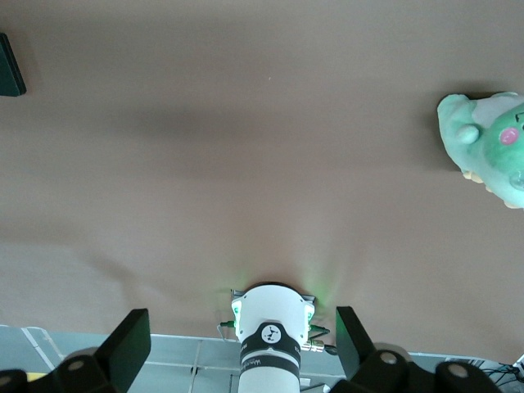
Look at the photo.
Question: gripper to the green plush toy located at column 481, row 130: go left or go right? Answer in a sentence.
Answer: Measured against the claw, the green plush toy located at column 481, row 130 lies right.

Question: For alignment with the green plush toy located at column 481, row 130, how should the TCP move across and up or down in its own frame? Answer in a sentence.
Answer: Move the gripper 0.272 metres to the right and 0.115 metres up.

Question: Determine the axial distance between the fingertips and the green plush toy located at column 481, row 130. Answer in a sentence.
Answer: The forward offset of the green plush toy located at column 481, row 130 from the gripper's fingertips along the gripper's axis is 0.222 metres.

